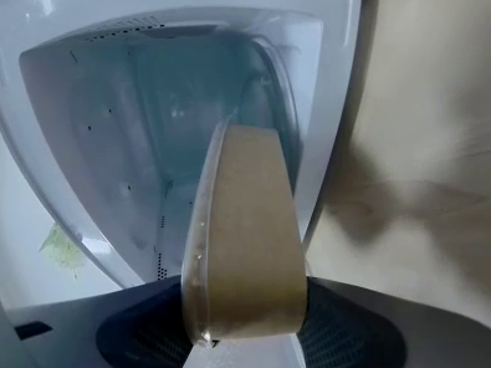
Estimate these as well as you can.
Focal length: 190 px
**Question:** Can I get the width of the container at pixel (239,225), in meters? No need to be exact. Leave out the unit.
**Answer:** 0.05

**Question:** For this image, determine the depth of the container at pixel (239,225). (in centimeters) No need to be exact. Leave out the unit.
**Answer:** 9

